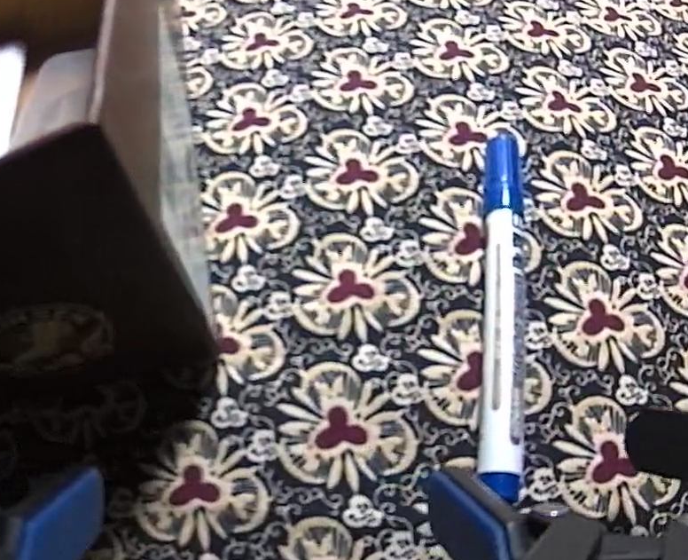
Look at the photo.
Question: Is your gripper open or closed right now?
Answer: My gripper is open.

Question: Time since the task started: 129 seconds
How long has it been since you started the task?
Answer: 129 seconds.

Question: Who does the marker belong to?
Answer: I can't tell from the photo.

Question: Could you work out the distance between the flower-patterned cloth at column 654, row 99 and the blue-and-white whiteboard marker at column 501, row 294 (inches)? Just the number.
Answer: 5.6

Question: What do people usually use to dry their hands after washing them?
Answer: A towel.

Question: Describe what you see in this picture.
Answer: A white marker with a blue cap lies on a dark floral-patterned cloth beside a brown box, with gripper fingers at the bottom edge.

